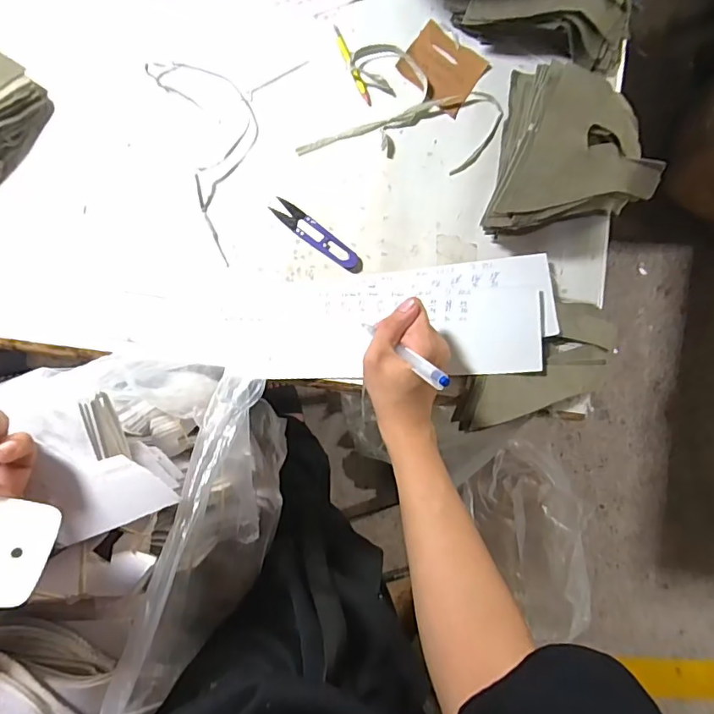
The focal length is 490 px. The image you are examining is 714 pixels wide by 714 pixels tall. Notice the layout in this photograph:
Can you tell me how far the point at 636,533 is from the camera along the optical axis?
1.50 meters

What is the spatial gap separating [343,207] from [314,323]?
0.415 ft

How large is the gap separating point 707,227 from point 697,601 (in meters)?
1.15

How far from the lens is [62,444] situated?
1.058ft

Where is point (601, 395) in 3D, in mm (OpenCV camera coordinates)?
(739, 116, 1491)

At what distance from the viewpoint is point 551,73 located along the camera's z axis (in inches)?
19.18

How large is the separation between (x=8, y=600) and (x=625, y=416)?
1599 millimetres

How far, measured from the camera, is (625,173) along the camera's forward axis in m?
0.51

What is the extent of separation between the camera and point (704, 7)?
5.159 feet

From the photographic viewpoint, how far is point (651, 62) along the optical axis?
5.712ft

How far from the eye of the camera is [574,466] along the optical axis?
1.46m

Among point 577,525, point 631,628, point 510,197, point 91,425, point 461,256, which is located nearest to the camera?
point 91,425

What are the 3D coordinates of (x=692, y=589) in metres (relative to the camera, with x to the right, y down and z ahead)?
(1.042, 0.721, 1.534)

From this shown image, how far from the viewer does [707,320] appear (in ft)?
5.27

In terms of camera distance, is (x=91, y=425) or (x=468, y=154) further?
(x=468, y=154)

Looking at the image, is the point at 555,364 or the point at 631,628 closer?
the point at 555,364

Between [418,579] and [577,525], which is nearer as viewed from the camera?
[418,579]

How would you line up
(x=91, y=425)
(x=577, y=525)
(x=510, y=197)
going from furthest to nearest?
(x=577, y=525)
(x=510, y=197)
(x=91, y=425)

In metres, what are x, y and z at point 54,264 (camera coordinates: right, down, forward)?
(-0.284, -0.087, 0.464)

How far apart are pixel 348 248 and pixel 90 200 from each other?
0.25m

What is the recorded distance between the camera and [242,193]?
19.49 inches

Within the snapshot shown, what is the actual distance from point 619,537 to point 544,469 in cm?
34.9

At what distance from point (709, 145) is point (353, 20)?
1.27 m
